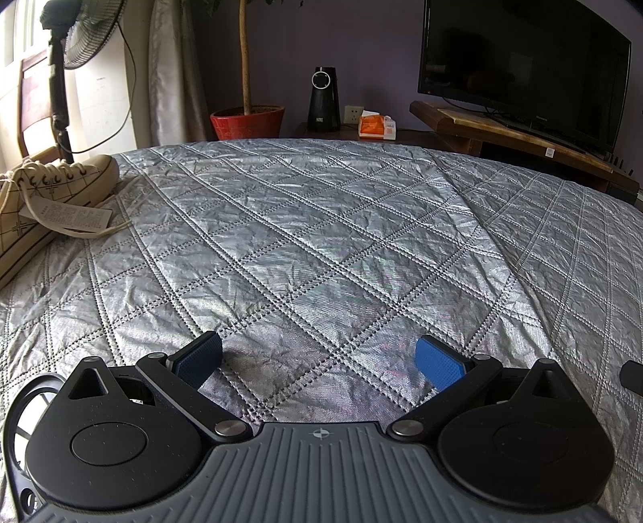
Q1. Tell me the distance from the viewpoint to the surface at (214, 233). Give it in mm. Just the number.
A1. 246

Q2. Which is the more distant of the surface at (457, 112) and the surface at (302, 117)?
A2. surface at (302, 117)

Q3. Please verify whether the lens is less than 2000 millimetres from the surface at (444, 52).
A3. yes

